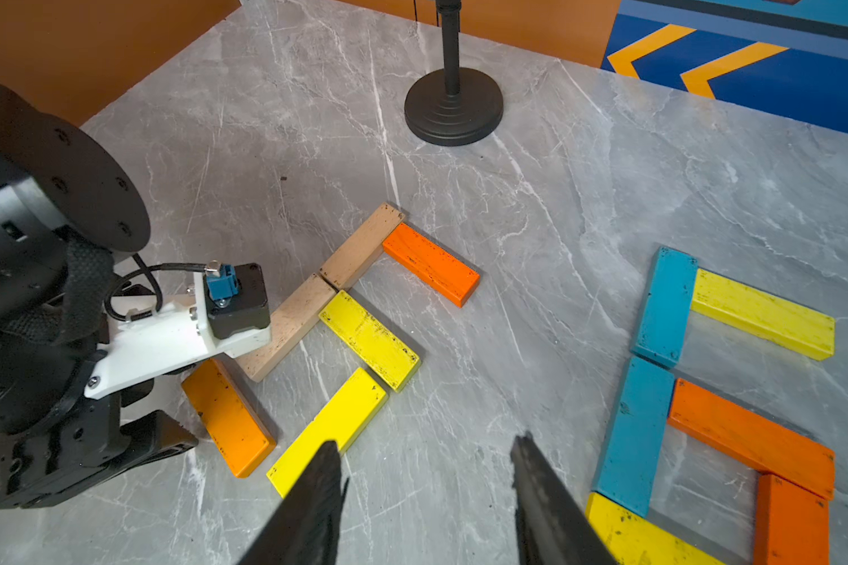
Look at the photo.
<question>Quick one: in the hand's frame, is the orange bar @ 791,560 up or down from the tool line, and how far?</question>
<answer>down by 15.5 centimetres</answer>
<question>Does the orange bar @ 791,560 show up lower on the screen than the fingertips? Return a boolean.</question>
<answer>true</answer>
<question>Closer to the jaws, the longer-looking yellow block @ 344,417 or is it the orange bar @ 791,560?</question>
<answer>the longer-looking yellow block</answer>
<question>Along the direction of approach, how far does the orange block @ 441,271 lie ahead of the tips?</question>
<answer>approximately 22.1 centimetres</answer>
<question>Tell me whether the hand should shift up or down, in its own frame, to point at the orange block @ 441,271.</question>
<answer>down</answer>
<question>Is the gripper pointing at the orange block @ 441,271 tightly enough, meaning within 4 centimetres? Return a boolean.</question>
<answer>false</answer>
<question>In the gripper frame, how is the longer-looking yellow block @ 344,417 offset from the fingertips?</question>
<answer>left by 6.3 centimetres; down by 14.0 centimetres; forward by 13.2 centimetres</answer>
